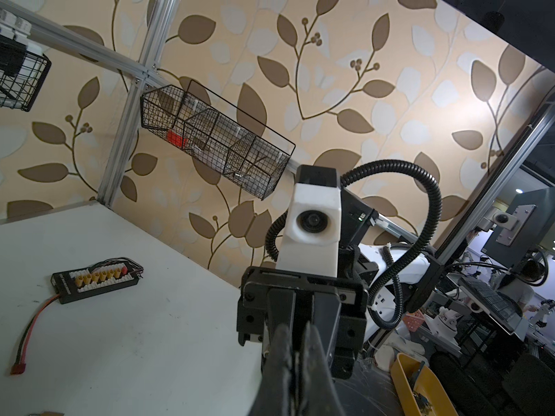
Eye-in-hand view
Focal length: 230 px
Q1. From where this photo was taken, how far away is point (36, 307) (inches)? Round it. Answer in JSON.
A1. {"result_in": 19}

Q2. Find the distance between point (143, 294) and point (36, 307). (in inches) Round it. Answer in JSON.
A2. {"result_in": 7}

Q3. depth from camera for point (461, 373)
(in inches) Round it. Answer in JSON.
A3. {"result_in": 40}

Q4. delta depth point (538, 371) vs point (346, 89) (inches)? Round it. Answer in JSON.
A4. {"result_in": 40}

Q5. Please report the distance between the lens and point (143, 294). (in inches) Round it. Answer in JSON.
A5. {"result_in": 23}

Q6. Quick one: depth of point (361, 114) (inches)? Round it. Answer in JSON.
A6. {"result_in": 25}

